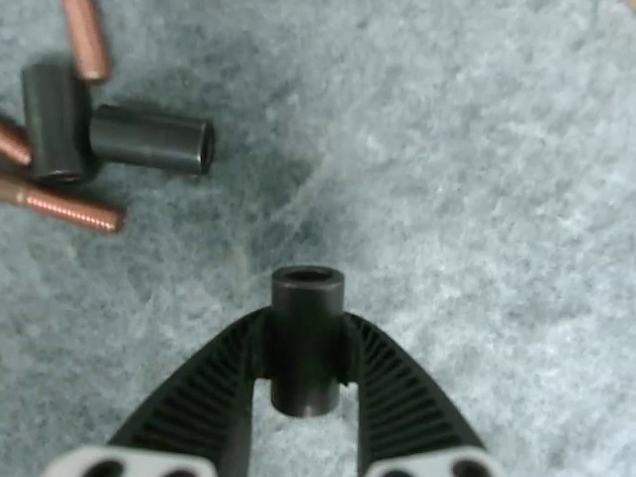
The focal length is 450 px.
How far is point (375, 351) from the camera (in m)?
0.108
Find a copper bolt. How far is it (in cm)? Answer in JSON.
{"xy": [86, 40], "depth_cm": 14.2}
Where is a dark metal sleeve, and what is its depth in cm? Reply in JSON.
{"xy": [137, 138], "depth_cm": 13.6}
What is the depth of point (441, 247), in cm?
15.3
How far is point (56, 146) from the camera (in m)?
0.135
